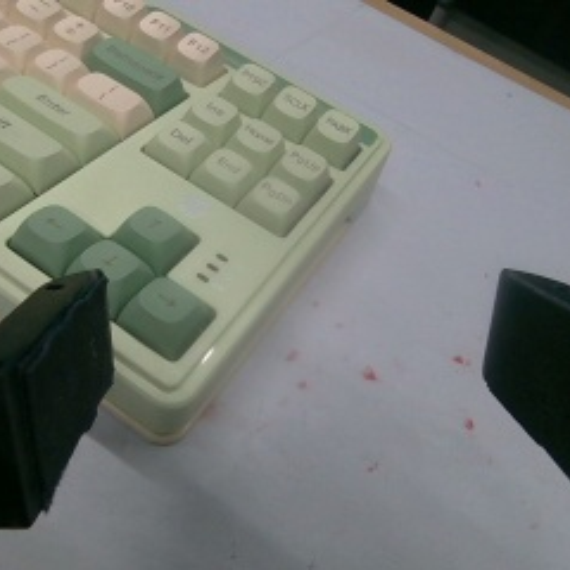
What sign is the keyboard at x=51, y=138's horizontal offset from centre if leftward counts as positive, negative or positive? positive
Which side edge of the frame is the keyboard at x=51, y=138 farthest from: right or left? right
